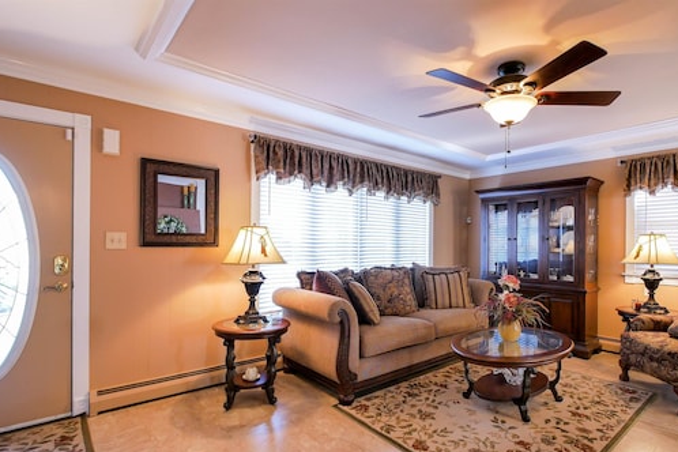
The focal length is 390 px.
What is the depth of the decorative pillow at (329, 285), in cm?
340.8
